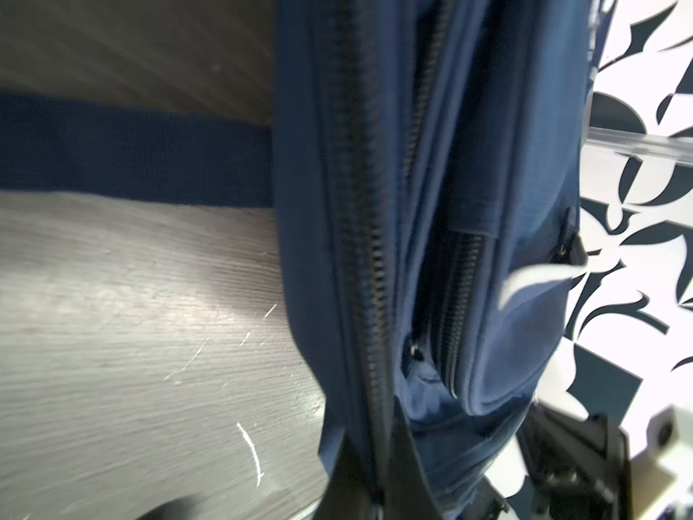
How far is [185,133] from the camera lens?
0.368 ft

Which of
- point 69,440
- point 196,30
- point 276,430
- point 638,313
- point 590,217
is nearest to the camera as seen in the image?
point 196,30

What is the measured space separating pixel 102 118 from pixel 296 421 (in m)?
0.215

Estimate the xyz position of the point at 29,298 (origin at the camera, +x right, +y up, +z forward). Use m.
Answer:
(-0.101, -0.011, 0.103)

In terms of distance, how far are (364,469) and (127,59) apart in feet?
0.419

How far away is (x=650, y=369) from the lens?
58.1 cm

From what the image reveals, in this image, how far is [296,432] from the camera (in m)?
0.241

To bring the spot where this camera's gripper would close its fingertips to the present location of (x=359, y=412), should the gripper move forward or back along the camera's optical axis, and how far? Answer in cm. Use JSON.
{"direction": "back", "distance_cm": 2.7}

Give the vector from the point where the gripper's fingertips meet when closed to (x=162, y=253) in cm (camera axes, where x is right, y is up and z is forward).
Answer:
(-8.1, 5.0, 2.9)

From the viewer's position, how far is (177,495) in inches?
7.09

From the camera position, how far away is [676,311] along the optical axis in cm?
57.0

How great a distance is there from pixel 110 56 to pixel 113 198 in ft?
0.134

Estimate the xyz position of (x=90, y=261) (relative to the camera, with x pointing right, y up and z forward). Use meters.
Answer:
(-0.089, 0.000, 0.109)

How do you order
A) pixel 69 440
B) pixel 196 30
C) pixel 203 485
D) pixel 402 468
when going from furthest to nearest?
1. pixel 203 485
2. pixel 69 440
3. pixel 196 30
4. pixel 402 468

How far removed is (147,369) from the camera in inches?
5.47

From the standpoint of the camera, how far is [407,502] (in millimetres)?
57

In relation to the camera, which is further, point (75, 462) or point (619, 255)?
point (619, 255)

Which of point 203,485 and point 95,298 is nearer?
point 95,298

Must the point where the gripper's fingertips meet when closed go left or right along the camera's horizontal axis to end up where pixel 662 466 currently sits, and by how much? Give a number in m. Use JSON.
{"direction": "right", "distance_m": 0.207}

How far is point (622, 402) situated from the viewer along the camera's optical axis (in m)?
0.601

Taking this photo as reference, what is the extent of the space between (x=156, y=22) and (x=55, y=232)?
0.231 feet

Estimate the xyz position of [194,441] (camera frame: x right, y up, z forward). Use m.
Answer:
(-0.084, -0.094, 0.173)

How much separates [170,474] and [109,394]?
0.224 feet

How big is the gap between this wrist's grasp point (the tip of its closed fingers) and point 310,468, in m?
0.234

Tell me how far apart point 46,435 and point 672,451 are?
334 millimetres

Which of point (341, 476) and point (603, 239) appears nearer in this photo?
point (341, 476)

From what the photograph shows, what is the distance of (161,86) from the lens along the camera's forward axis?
10.3cm
